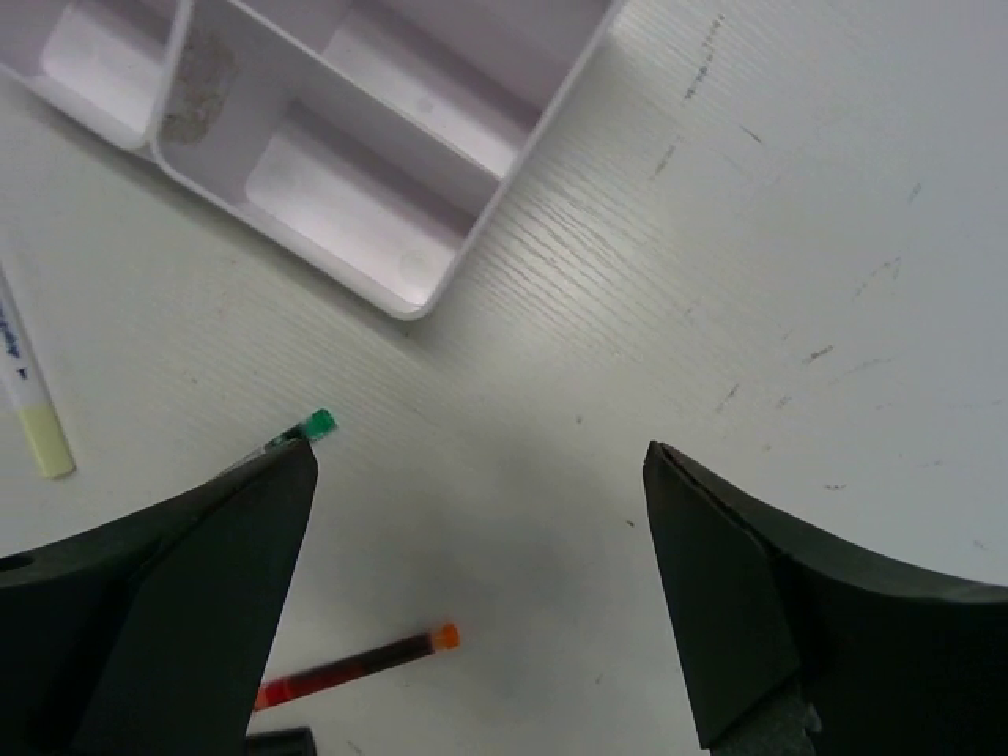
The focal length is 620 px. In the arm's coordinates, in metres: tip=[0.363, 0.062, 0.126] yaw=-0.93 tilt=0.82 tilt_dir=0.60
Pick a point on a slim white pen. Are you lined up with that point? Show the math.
Slim white pen: pixel (19, 369)
Going straight down, the gripper lands at: (478, 406)
Gap right in the picture ~ -0.191 m
Gap up in the picture ~ 0.014 m
Picture right, in the arm's axes = (cos(yaw), sin(yaw)) = (cos(-0.93), sin(-0.93)) = (0.598, -0.802)
Picture up, in the arm's axes = (-sin(yaw), cos(yaw)) = (0.802, 0.598)
Move = gap right * picture right + gap up * picture up = -0.191 * (0.598, -0.802) + 0.014 * (0.802, 0.598) = (-0.103, 0.162) m
Target = tip + move = (0.363, 0.062) + (-0.103, 0.162) = (0.260, 0.224) m
Distance to move = sqrt((-0.103)**2 + 0.162**2) = 0.192 m
Lined up (within 0.02 m)? 0.192 >= 0.02, so no
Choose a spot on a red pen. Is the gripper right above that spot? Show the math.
Red pen: pixel (426, 644)
Going straight down, the gripper lands at: (478, 406)
Gap right in the picture ~ -0.023 m
Gap up in the picture ~ -0.105 m
Picture right, in the arm's axes = (cos(yaw), sin(yaw)) = (cos(-0.93), sin(-0.93)) = (0.598, -0.802)
Picture up, in the arm's axes = (-sin(yaw), cos(yaw)) = (0.802, 0.598)
Move = gap right * picture right + gap up * picture up = -0.023 * (0.598, -0.802) + (-0.105) * (0.802, 0.598) = (-0.098, -0.044) m
Target = tip + move = (0.363, 0.062) + (-0.098, -0.044) = (0.265, 0.018) m
Distance to move = sqrt((-0.098)**2 + (-0.044)**2) = 0.107 m
Lined up (within 0.02 m)? 0.107 >= 0.02, so no
